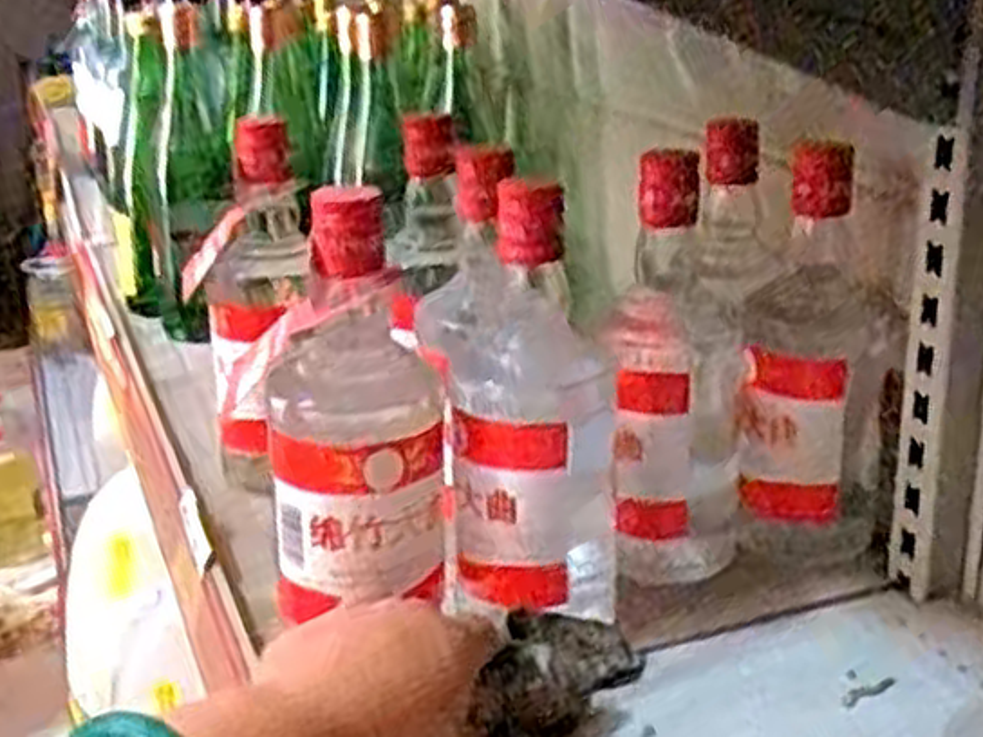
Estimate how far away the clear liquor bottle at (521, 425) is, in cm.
57.2
